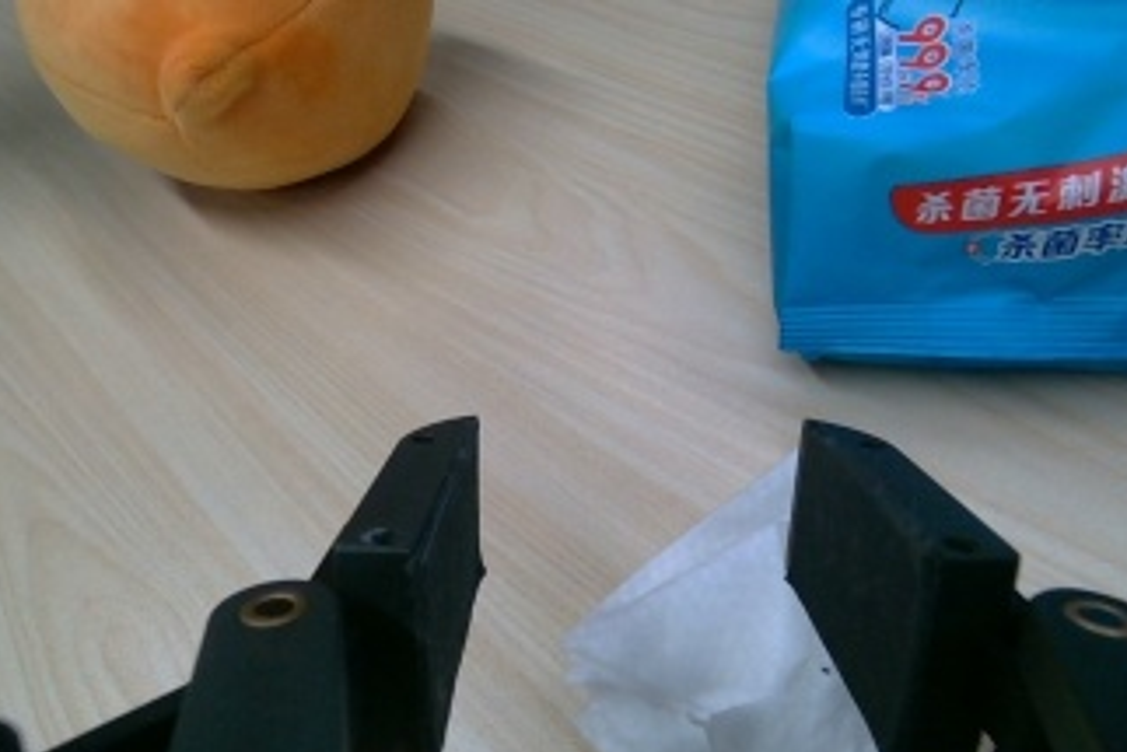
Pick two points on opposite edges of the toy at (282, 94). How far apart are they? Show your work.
Real size ~ 11.2 cm
Endpoints: (54, 94), (411, 94)
Apparent size = 411 - 54 = 357 px
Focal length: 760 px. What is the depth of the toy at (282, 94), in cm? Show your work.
Distance from the camera = focal length * real size / apparent size = 760 * 11.2 / 357 = 23.8 cm
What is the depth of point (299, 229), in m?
0.271
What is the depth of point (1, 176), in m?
0.343
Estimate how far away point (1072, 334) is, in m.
0.153
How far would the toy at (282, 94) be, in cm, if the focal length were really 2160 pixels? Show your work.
Distance from the camera = focal length * real size / apparent size = 2160 * 11.2 / 357 = 67.8 cm
